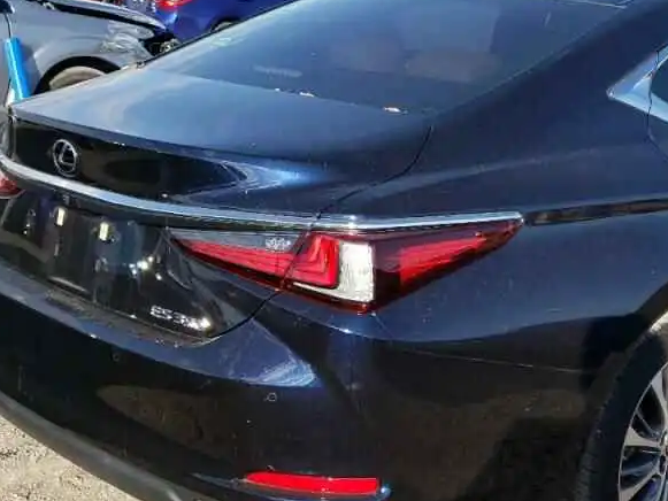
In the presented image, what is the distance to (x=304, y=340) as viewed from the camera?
2449 mm

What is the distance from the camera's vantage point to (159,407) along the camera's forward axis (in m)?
2.66

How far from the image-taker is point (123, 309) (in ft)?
9.02

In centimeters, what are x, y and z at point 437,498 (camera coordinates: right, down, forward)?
(22, 54, 258)

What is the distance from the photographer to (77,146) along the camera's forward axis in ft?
9.46

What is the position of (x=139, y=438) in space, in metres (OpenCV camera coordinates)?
(-0.43, 0.42, 2.73)

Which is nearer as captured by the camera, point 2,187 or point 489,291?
point 489,291

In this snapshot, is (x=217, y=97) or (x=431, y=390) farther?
(x=217, y=97)

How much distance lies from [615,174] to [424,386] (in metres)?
0.77

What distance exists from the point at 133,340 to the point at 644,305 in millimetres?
1190

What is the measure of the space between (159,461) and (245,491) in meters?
0.24

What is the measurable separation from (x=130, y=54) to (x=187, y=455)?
6081 millimetres

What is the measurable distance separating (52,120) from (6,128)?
0.99ft

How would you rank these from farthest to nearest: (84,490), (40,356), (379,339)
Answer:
(84,490) → (40,356) → (379,339)

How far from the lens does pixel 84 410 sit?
2847mm

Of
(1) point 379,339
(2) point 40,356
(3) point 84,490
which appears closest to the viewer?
(1) point 379,339

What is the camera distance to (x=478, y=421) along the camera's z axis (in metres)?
2.57

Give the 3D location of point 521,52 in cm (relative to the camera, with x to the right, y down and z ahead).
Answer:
(48, -51, 308)

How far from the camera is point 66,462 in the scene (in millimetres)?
3958

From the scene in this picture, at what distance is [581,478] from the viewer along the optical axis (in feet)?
9.33

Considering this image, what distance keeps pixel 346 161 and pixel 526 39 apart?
2.73 ft

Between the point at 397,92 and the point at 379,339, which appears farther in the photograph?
the point at 397,92

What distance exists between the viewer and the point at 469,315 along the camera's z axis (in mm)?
2504
